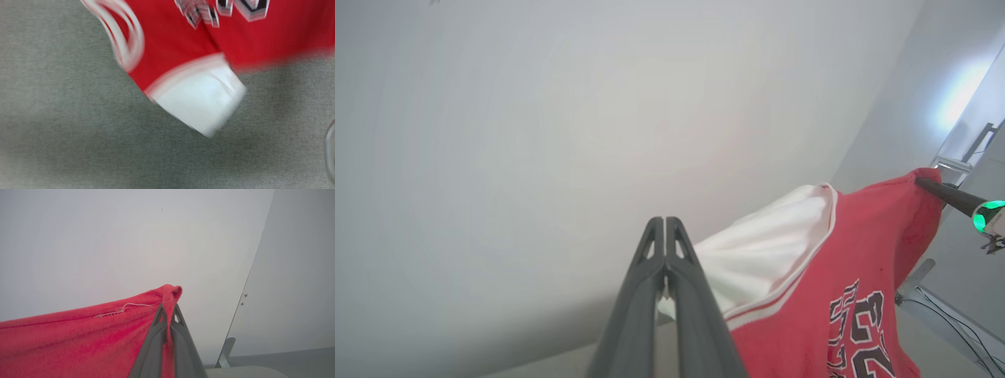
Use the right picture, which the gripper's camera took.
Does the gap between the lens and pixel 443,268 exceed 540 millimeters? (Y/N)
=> N.
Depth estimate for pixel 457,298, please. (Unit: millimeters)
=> Approximately 291 millimeters.
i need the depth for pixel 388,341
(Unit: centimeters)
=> Approximately 27.8 centimeters.
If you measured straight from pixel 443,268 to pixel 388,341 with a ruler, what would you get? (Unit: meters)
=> Approximately 0.126 meters.
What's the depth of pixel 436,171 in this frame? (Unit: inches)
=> Approximately 9.0 inches.
